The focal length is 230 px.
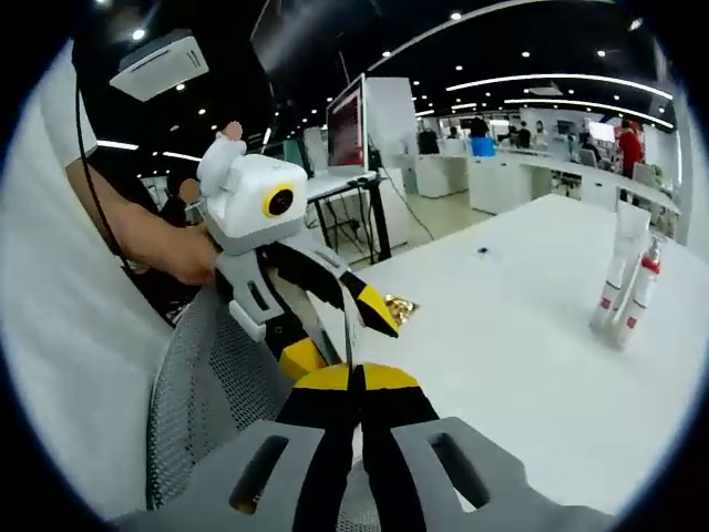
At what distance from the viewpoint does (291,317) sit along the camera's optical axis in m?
0.154

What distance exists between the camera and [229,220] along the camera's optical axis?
13.8 centimetres

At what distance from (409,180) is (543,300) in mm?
4162

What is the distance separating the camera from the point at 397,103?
3863 mm

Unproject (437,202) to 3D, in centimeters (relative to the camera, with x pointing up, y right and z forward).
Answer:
(90.1, 121.7, 333.6)

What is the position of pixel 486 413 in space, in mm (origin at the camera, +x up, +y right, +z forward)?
(-160, 136, 178)

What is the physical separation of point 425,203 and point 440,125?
2831 millimetres

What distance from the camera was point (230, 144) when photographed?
0.132 meters

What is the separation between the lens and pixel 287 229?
0.183m

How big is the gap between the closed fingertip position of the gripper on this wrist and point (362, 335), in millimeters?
211

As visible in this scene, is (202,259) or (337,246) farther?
(337,246)

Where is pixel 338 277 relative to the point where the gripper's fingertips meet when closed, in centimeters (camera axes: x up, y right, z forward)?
(4.2, -2.7, 6.6)

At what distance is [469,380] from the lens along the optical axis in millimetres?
224

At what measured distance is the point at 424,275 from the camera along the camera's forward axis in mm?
440

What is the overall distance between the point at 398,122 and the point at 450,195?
73.89 inches

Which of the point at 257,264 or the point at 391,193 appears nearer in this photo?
the point at 257,264

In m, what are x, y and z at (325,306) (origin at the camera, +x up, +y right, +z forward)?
(-0.080, -0.057, 0.411)

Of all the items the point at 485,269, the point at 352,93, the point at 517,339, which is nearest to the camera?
the point at 517,339

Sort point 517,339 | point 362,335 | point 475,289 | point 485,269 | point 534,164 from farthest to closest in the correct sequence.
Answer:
1. point 534,164
2. point 485,269
3. point 475,289
4. point 362,335
5. point 517,339

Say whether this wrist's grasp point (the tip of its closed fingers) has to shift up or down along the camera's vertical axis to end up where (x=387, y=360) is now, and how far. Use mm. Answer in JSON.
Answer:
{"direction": "down", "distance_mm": 73}

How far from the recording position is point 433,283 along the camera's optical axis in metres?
0.413

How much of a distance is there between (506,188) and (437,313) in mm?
2636

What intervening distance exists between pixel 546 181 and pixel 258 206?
3.458 m

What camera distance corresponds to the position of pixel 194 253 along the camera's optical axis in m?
0.171

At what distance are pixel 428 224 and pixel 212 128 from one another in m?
4.774

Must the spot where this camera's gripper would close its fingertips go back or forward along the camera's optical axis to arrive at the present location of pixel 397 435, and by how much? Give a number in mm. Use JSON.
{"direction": "back", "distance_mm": 74}

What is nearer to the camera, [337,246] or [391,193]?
[391,193]
